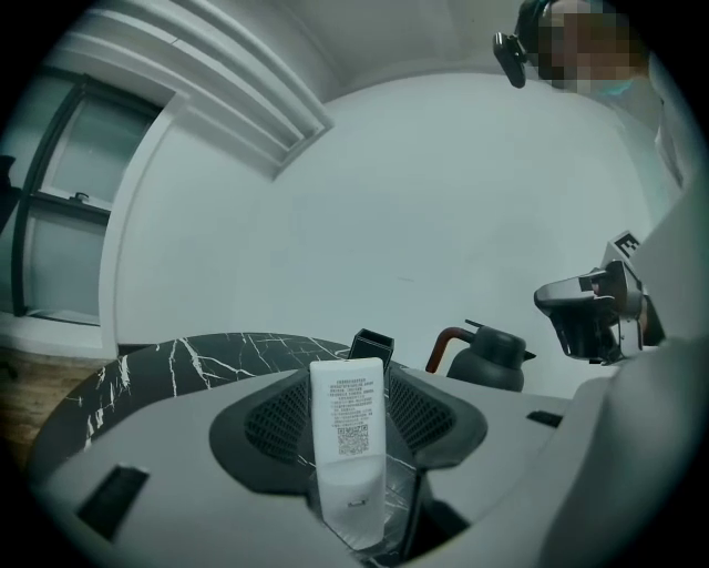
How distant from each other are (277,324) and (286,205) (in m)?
0.77

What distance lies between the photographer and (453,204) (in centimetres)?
54.0

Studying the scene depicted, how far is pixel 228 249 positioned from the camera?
3.596 ft

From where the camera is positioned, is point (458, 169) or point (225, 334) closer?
point (225, 334)

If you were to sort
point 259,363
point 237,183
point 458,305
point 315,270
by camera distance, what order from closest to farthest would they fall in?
point 259,363 < point 458,305 < point 315,270 < point 237,183

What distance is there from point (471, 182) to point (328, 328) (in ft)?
2.79

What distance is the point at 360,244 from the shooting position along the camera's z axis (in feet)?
2.32

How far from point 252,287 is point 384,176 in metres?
1.07

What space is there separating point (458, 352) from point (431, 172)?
0.71 metres

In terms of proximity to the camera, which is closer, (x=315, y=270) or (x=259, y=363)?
(x=259, y=363)

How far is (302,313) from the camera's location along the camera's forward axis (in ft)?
2.65

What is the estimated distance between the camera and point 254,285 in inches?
41.78

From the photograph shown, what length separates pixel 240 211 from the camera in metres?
1.08

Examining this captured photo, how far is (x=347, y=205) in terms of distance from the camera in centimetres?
77.2

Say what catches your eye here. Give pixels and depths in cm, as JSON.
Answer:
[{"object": "black open box", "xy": [371, 344], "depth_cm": 33.8}, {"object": "black kettle", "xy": [487, 358], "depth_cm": 20.7}, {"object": "white remote control", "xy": [348, 427], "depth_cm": 9.3}]

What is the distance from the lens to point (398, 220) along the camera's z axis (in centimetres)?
63.9

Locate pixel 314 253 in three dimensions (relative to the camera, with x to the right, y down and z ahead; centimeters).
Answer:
(-19.8, -16.7, 82.7)

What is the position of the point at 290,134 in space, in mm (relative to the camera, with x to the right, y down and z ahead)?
(-529, -1291, 1085)
